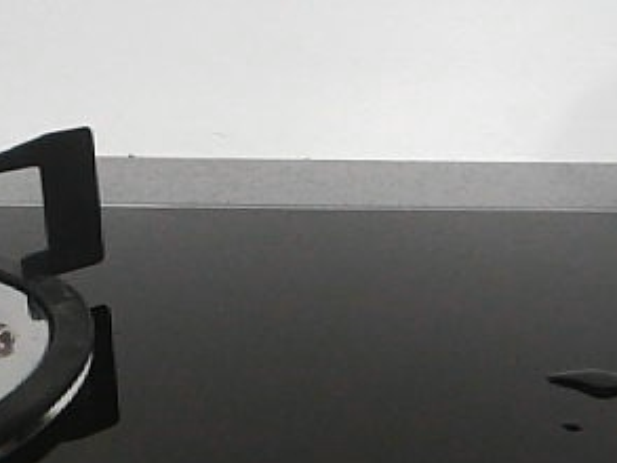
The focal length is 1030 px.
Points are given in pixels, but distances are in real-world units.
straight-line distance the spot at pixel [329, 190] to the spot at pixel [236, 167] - 6.4 centimeters.
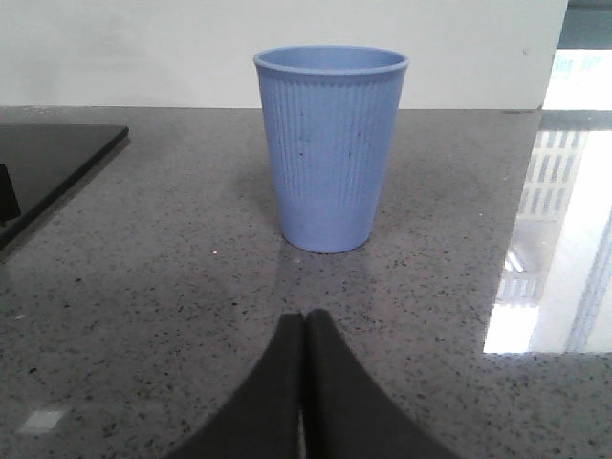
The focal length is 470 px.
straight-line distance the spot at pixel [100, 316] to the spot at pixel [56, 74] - 43.0 centimeters.
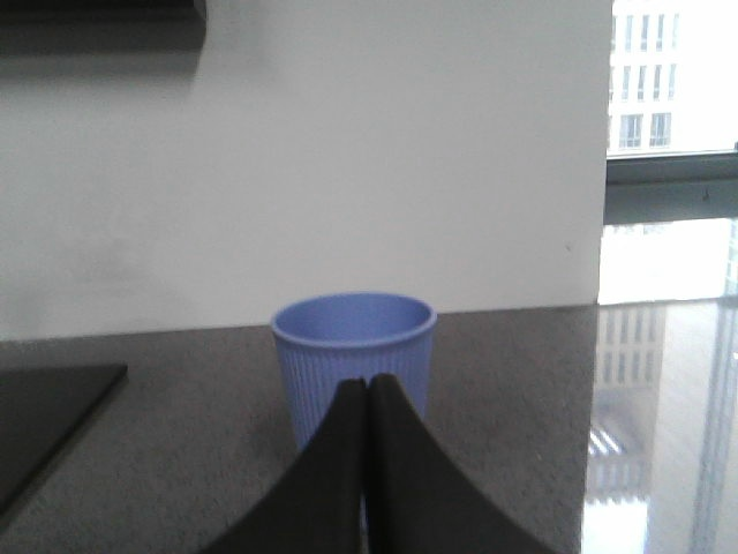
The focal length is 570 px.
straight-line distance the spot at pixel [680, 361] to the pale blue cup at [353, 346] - 35.9 centimeters.
